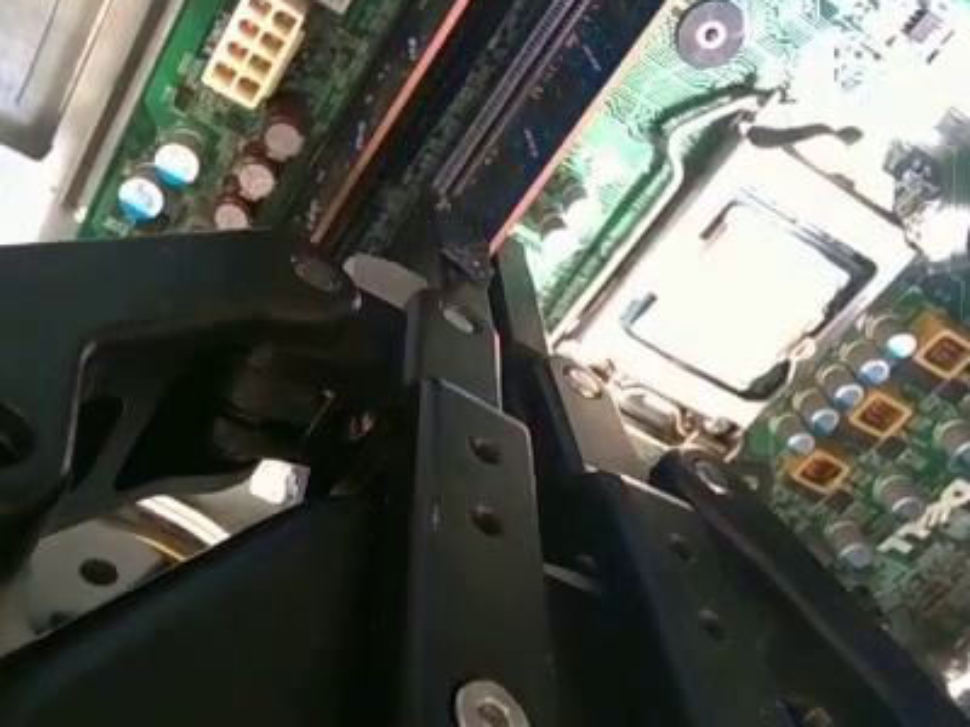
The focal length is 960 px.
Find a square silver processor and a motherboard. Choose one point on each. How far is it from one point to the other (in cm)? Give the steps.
Square silver processor: at (735, 284), depth ≈ 18.9 cm
Motherboard: at (682, 23), depth ≈ 16.5 cm
Gap across the image ≈ 4.8 cm
Depth gap = 18.9 - 16.5 = 2.4 cm
Distance = √(gap across the image² + depth gap²) = √(4.8² + 2.4²) = 5.4 cm
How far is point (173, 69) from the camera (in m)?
0.17
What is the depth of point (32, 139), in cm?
19.0
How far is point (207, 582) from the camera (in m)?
0.07
